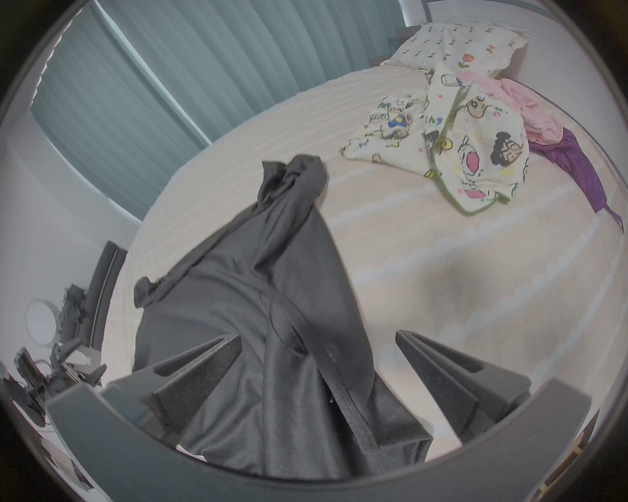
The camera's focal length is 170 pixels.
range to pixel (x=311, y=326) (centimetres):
15.0
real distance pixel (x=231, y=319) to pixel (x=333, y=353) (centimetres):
13.3
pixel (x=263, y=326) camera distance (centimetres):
16.9
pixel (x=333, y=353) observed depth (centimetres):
12.9
